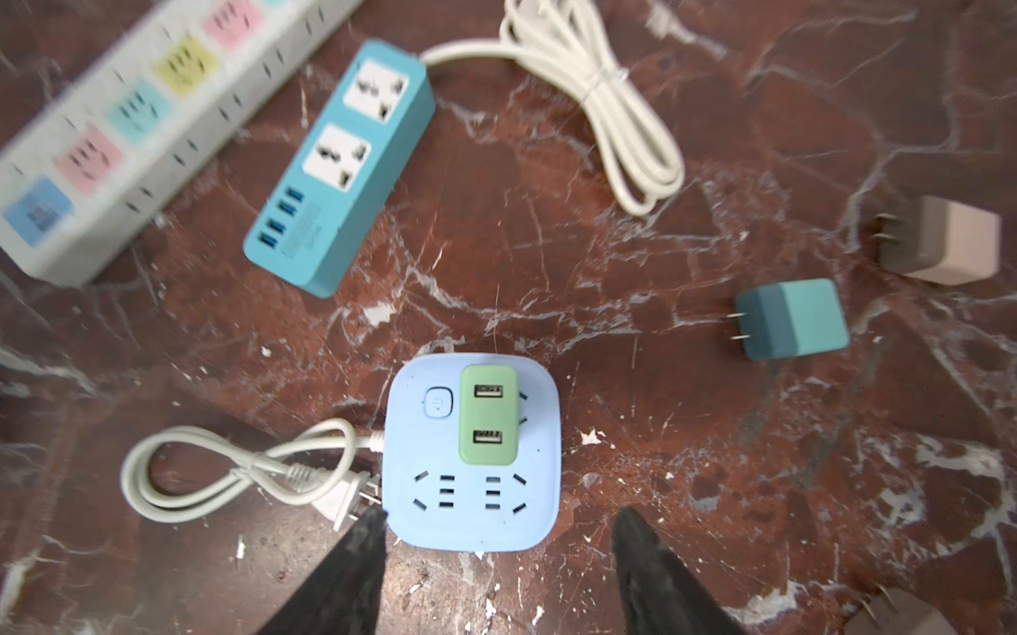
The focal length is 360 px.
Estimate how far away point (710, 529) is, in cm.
21.7
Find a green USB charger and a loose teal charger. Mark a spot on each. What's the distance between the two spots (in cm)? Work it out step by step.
Green USB charger: pixel (488, 415), depth ≈ 15.6 cm
Loose teal charger: pixel (792, 319), depth ≈ 20.8 cm
Offset across the image ≈ 18.0 cm
Depth offset = 20.8 - 15.6 = 5.2 cm
Total distance = √(offset across the image² + depth offset²) = √(18.0² + 5.2²) = 18.7 cm
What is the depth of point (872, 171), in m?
0.251
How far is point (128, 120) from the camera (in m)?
0.237
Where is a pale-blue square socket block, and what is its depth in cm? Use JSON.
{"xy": [473, 510], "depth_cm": 19.3}
